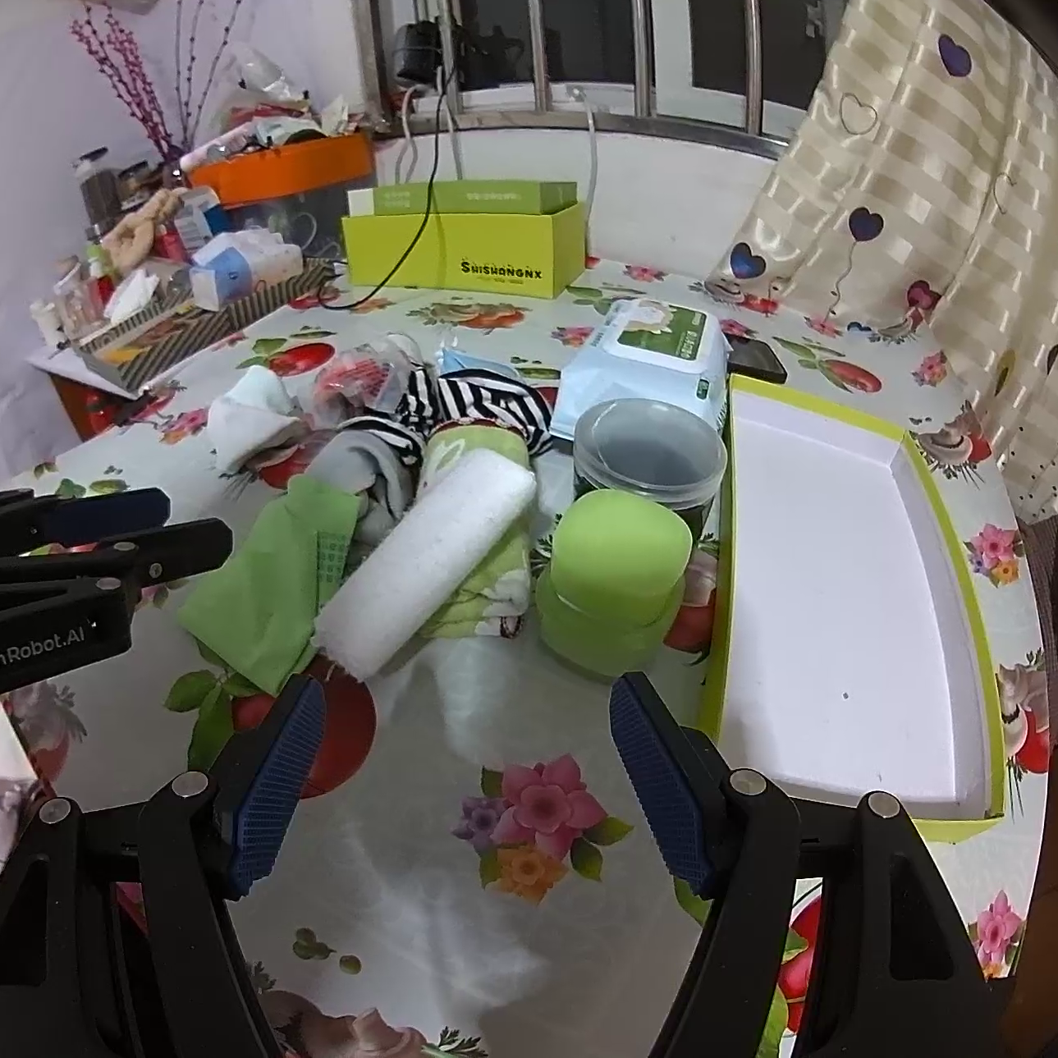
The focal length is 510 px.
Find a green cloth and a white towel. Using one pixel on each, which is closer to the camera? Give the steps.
Green cloth: at (253, 611), depth ≈ 22.6 cm
White towel: at (463, 515), depth ≈ 18.6 cm
Comparison: 18.6 < 22.6
Closer to the camera: white towel
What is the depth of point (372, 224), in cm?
50.5
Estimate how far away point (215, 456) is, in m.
0.334
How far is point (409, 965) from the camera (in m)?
0.126
